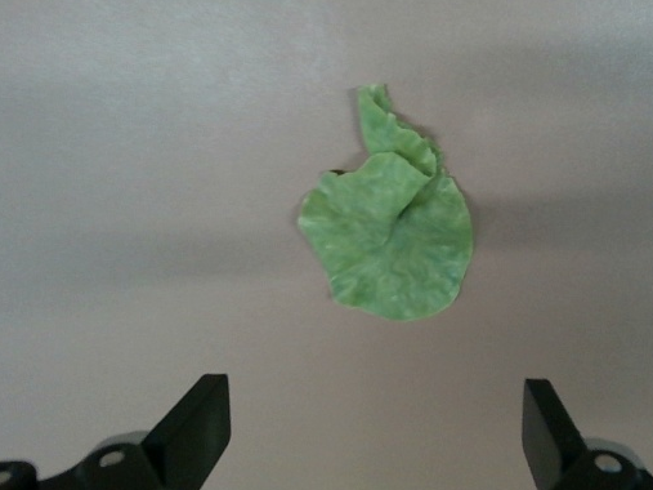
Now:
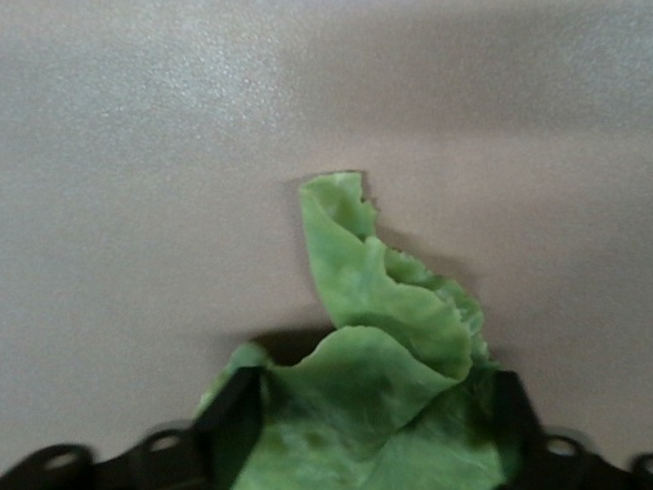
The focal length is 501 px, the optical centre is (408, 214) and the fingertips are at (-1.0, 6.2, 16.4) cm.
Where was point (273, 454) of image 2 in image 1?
[340, 227]
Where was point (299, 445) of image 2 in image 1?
[354, 218]
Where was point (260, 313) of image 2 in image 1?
[333, 157]
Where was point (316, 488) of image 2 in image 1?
[361, 245]
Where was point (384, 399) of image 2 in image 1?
[396, 188]
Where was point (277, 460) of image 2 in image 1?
[342, 230]
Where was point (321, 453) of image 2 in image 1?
[363, 227]
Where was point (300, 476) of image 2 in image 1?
[353, 239]
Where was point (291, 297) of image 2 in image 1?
[349, 149]
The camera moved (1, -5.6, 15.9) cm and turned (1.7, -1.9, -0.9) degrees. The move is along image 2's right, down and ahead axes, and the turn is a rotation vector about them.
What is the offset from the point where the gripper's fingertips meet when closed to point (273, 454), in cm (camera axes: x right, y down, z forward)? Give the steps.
Match in image 1: (340, 227)
Lens distortion: small
With the camera's turn undone = (340, 227) rotated by (-1.7, 1.9, 0.9) degrees = (356, 241)
Disparity in y = 241 - 454 = -213 px
Pixels from centre = 241 - 214 = 27 px
Depth = (focal length × move down - pixels from centre × move ahead) / disparity = (501 × (-5.6) - 27 × 15.9) / (-213) = (-2805.6 - 429.3) / (-213) = -3234.9 / (-213) = 15.2 cm
Right of the camera = (x - centre x) × depth / focal length = (273 - 408) × 15.2 / 501 = -4.1 cm
Down from the camera = (y - centre y) × depth / focal length = (454 - 214) × 15.2 / 501 = 7.3 cm
Offset = (right, down, depth) - fingertips = (-4.1, 7.3, 15.2) - (-1.0, 6.2, 16.4) = (-3.1, 1.1, -1.2) cm
Would closing now pinch that exact spot? maybe
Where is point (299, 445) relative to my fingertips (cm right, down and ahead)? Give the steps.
Match in image 1: (354, 218)
Lens distortion: small
With the camera's turn undone = (354, 218) rotated by (-1.7, 1.9, 0.9) degrees = (371, 232)
Disparity in y = 232 - 445 = -213 px
Pixels from centre = 232 - 214 = 18 px
Depth = (focal length × move down - pixels from centre × move ahead) / disparity = (501 × (-5.6) - 18 × 15.9) / (-213) = (-2805.6 - 286.2) / (-213) = -3091.8 / (-213) = 14.5 cm
Right of the camera = (x - centre x) × depth / focal length = (299 - 408) × 14.5 / 501 = -3.2 cm
Down from the camera = (y - centre y) × depth / focal length = (445 - 214) × 14.5 / 501 = 6.7 cm
Offset = (right, down, depth) - fingertips = (-3.2, 6.7, 14.5) - (-1.0, 6.2, 16.4) = (-2.2, 0.5, -1.9) cm
Would closing now pinch that exact spot? maybe
